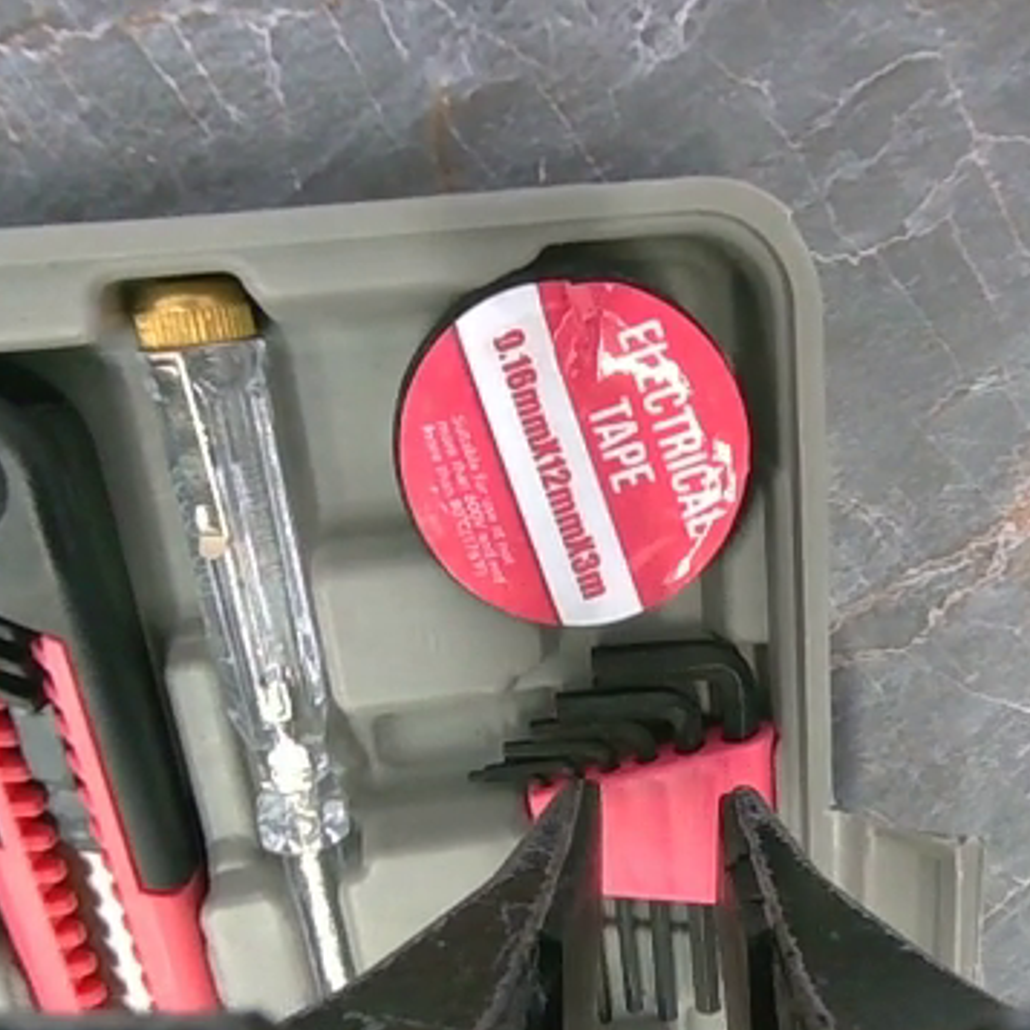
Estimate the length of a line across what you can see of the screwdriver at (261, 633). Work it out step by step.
Actual size ~ 1.2 cm
Edges: (211, 645), (313, 621)
Apparent size = sqrt((313 - 211)**2 + (645 - 621)**2) = 105 px
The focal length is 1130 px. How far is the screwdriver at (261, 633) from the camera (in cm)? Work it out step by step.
Depth = focal length * actual size / apparent size = 1130 * 1.2 / 105 = 12.9 cm
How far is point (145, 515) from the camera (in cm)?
14.7
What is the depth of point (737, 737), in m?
0.16
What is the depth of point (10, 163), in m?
0.13
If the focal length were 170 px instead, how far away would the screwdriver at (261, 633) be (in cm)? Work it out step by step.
Depth = focal length * actual size / apparent size = 170 * 1.2 / 105 = 1.9 cm
